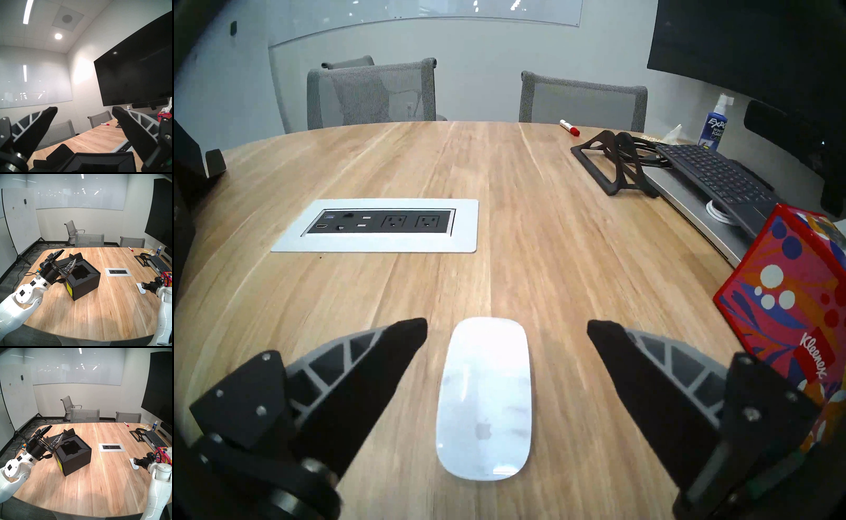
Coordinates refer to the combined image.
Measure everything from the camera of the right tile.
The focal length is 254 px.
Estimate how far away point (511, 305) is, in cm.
22.8
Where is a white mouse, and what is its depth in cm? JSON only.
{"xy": [486, 399], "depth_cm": 14.9}
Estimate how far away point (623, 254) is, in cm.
29.3
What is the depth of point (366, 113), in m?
0.77
